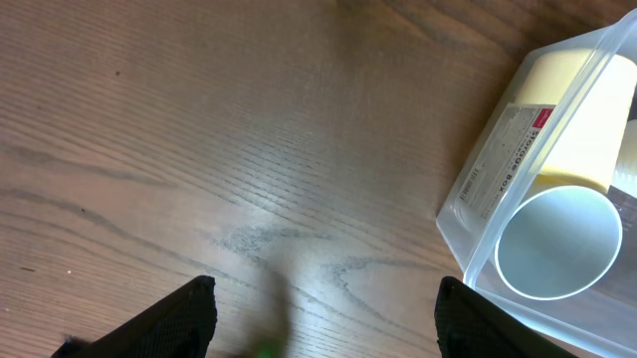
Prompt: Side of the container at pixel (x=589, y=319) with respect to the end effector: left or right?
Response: right

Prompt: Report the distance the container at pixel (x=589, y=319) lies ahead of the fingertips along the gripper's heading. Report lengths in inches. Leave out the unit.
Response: 5.9

